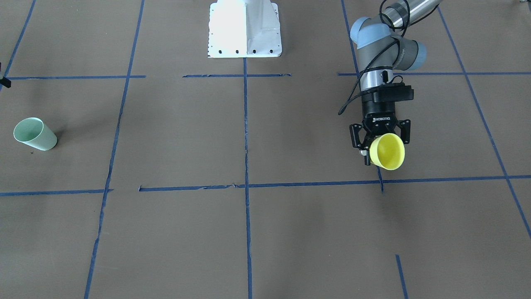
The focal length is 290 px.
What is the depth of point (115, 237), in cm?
76.0
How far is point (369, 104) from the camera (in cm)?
66.9
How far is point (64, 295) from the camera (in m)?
0.703
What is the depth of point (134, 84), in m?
0.958
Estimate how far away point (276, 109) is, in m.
0.948
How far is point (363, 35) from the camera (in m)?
0.670
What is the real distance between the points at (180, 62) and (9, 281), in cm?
77.8
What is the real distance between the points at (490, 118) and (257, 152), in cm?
79.4
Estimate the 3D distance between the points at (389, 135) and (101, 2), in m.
1.164
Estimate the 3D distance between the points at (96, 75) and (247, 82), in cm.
51.0
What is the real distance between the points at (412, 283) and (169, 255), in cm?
63.9
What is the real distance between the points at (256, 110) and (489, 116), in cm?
78.6
